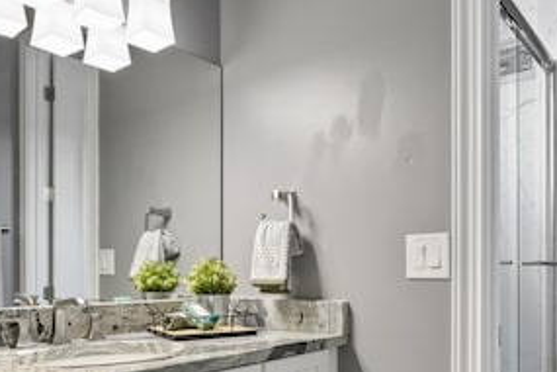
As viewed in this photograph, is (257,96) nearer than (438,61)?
No

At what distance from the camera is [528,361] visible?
2340 mm

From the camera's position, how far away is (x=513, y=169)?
230 centimetres

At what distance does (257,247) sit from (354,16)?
0.76m

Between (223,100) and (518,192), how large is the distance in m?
1.31

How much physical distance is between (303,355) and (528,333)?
1.43 meters

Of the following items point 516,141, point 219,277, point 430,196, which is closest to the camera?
point 430,196

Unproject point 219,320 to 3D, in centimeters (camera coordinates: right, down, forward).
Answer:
(-19, 44, 172)

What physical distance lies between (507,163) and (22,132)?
1.76m

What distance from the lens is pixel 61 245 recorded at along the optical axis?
1.62 m

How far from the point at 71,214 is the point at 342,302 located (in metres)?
0.87

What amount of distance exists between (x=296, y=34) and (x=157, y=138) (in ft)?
1.91

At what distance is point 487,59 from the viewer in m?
1.45

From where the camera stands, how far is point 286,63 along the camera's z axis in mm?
1900

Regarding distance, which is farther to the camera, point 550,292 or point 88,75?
point 550,292

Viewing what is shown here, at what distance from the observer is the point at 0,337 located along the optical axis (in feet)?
4.60

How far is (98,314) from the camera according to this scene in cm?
163

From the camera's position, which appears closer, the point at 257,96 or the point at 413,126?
the point at 413,126

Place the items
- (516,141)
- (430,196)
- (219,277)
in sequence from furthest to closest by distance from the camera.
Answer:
(516,141), (219,277), (430,196)

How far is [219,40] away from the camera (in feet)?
7.00

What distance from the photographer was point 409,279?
1492 mm

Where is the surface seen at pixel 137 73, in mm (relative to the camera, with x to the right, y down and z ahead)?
(-472, -361, 1915)

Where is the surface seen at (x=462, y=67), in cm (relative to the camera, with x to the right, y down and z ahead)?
(48, -29, 147)
